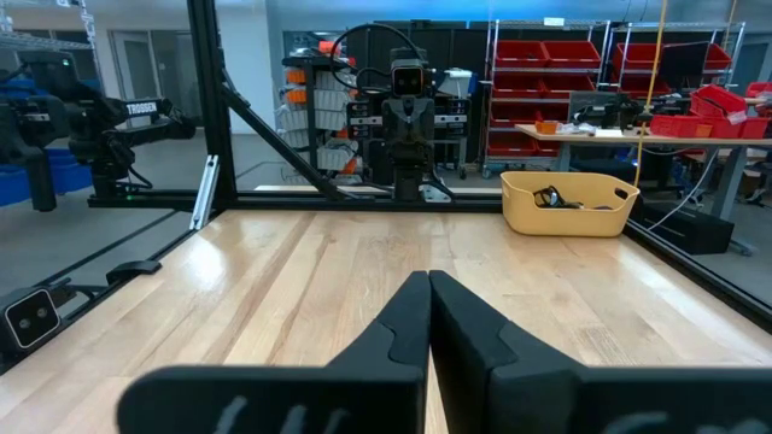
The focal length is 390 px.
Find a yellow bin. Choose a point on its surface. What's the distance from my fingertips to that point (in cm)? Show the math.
Where the fingertips would meet: pixel (425, 284), depth: about 10.9 cm
Yellow bin: pixel (594, 188), depth: about 69.8 cm
Forward = object depth - fingertip depth = 69.8 - 10.9 = 58.9 cm
Right of the fingertips: about 36.2 cm
Down from the fingertips: about -7.2 cm
Distance = sqrt(forward^2 + right^2 + down^2) = sqrt(58.9^2 + 36.2^2 + (-7.2)^2) = 69.5 cm
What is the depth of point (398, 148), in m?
0.713
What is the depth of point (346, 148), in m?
2.925
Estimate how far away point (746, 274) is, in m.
2.252
